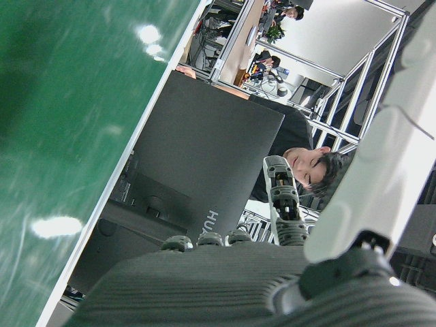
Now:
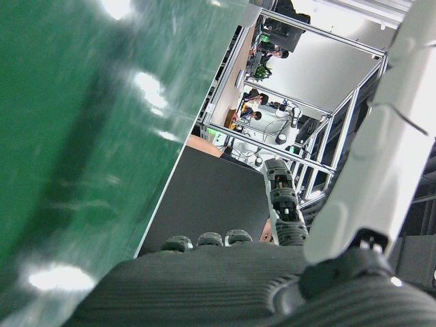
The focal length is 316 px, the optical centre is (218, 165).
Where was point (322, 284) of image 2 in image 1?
on the gripper
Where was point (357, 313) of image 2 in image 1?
on the gripper
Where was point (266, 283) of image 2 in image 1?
on the gripper
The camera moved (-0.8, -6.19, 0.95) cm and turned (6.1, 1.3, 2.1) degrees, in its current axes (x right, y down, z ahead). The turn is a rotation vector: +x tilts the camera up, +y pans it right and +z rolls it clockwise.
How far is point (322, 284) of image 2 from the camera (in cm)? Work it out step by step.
In image 1: it moves with the camera, so can't triangulate
Depth by eye ≈ 7.0 cm
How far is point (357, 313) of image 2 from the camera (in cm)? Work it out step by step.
In image 1: it moves with the camera, so can't triangulate
Depth by eye ≈ 6.0 cm
